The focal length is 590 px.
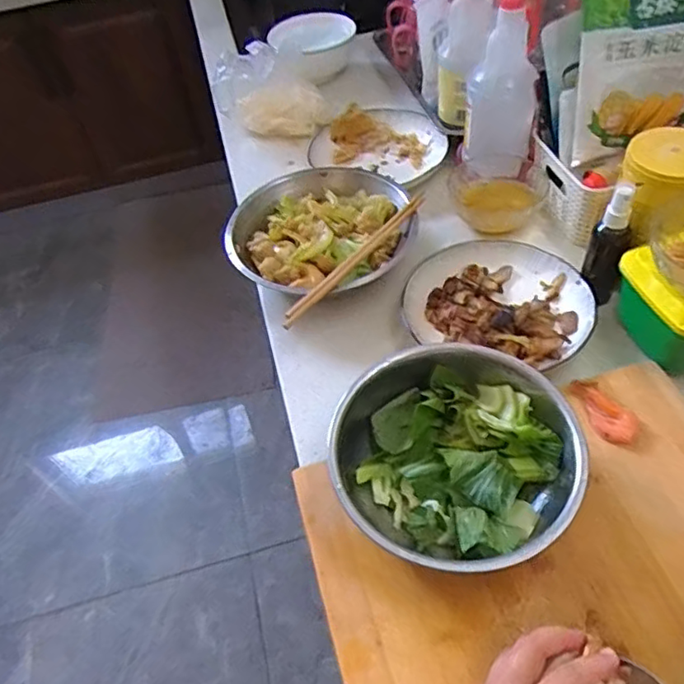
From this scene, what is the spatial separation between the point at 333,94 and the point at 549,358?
692 mm

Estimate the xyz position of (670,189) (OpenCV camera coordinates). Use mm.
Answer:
(313, -146, 560)

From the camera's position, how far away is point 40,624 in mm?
1232

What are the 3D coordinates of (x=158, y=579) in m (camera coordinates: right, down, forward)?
(-0.398, 0.515, 1.273)

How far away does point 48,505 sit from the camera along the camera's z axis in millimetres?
1407

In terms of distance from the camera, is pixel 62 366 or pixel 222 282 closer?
pixel 62 366

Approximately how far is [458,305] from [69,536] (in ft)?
3.732

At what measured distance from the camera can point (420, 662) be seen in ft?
1.421

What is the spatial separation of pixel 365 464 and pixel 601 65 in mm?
493

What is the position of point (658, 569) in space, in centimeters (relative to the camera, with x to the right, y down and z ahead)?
(24.3, 17.5, 45.1)

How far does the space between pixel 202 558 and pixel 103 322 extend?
2.874ft

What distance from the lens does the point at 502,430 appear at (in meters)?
0.496

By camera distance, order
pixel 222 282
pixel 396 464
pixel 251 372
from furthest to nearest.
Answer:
pixel 222 282, pixel 251 372, pixel 396 464

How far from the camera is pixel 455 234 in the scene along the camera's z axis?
746 mm

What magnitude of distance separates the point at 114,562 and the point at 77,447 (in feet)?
1.172

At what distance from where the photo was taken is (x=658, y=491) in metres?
0.491

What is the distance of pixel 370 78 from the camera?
43.56 inches

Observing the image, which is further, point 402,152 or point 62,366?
point 62,366

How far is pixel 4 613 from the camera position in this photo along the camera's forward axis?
4.105ft

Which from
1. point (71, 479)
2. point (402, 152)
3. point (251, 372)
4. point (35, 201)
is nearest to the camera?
point (402, 152)

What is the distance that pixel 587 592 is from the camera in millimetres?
449

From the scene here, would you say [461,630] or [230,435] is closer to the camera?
[461,630]

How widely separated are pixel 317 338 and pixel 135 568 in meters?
0.912
